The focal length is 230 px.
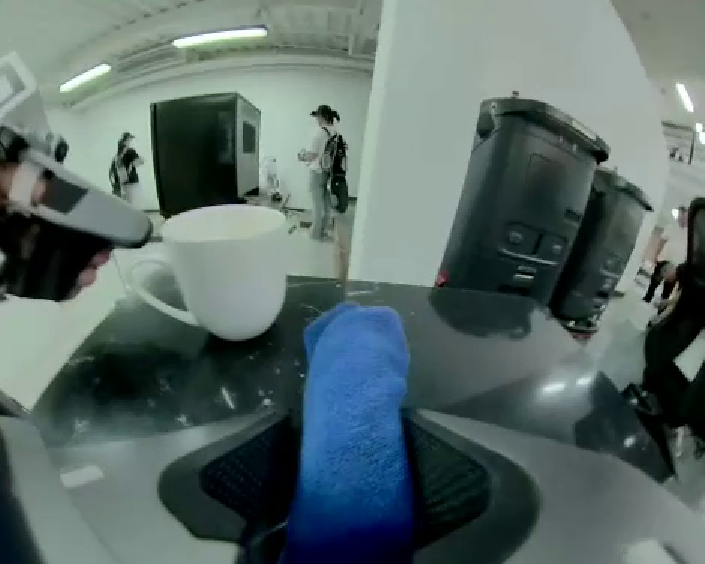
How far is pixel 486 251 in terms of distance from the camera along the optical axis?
2.611 ft

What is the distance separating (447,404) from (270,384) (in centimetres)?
11.2

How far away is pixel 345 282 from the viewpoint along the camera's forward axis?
0.24 m

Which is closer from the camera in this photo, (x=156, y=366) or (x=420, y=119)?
(x=156, y=366)

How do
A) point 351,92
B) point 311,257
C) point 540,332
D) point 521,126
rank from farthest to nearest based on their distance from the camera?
point 351,92 → point 311,257 → point 521,126 → point 540,332

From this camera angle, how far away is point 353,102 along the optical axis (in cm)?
312.1

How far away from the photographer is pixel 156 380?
0.11 meters

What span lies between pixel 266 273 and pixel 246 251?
0.02 metres

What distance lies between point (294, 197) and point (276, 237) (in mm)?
3988

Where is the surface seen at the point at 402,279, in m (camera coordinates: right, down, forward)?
(0.147, -0.008, 0.657)

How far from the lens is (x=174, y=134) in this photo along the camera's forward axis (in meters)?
0.67

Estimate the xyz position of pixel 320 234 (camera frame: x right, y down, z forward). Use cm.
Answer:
(-40.7, -60.3, 284.2)

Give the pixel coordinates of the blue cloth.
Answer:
(356, 372)

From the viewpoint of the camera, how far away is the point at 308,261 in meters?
2.38

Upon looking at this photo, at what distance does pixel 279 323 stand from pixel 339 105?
4082 millimetres

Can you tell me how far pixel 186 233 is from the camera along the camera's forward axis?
0.14 meters

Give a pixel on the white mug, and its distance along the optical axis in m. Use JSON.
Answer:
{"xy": [227, 267], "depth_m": 0.112}

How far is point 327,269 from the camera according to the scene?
228.6cm

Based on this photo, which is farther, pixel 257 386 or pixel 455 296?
pixel 455 296

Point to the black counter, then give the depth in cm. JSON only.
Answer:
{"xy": [513, 356], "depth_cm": 17.0}
